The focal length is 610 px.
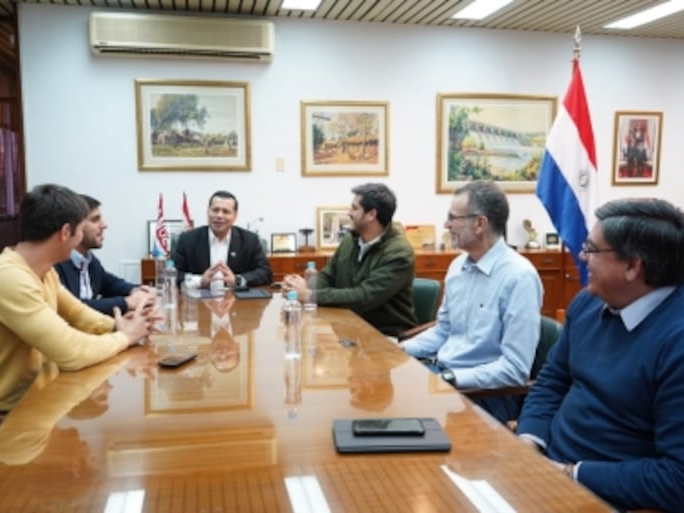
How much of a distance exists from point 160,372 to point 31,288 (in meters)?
0.48

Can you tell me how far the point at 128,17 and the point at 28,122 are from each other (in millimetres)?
1233

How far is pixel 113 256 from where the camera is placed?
5.45m

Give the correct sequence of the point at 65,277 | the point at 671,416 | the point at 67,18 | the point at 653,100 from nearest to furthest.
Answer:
the point at 671,416 < the point at 65,277 < the point at 67,18 < the point at 653,100

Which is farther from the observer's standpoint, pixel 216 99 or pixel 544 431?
pixel 216 99

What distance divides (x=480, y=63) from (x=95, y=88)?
352cm

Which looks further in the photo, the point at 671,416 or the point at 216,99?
the point at 216,99

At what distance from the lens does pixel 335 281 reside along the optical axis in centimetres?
359

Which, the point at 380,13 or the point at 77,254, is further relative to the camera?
the point at 380,13

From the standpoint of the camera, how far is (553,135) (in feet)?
13.7

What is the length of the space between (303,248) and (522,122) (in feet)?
8.15

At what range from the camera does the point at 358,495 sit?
1.10 metres

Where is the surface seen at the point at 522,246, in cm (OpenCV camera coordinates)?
(179, -10, 604)

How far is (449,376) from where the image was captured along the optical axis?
2.18 metres

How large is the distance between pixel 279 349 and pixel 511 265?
36.6 inches

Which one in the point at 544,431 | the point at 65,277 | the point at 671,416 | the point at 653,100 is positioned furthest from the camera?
the point at 653,100

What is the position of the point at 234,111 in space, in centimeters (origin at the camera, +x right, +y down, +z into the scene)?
(-97, -130, 547)

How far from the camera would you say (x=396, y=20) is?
558 cm

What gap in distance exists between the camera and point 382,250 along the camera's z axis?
10.7 ft

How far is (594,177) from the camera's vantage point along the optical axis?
4.00 meters

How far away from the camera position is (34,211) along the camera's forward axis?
205 centimetres

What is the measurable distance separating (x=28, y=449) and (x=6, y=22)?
5.27m

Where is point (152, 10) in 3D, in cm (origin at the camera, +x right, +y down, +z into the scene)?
(-162, -210, 520)
